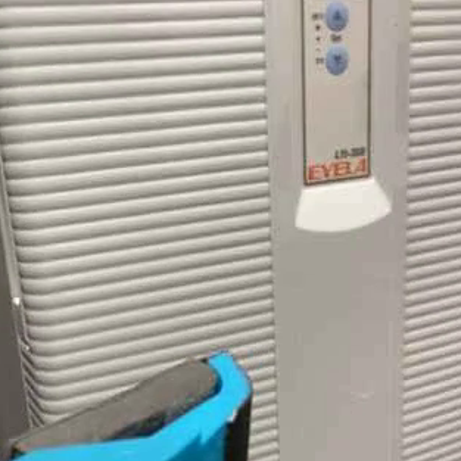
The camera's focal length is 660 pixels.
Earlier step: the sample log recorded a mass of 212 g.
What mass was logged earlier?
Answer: 212 g
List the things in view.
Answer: Ridged grey appliance, control panel with buttons, white tab, blue and black gripper part
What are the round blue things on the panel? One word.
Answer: Buttons
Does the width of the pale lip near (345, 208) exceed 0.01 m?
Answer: Yep
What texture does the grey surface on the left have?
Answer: It has rows of horizontal ridges.
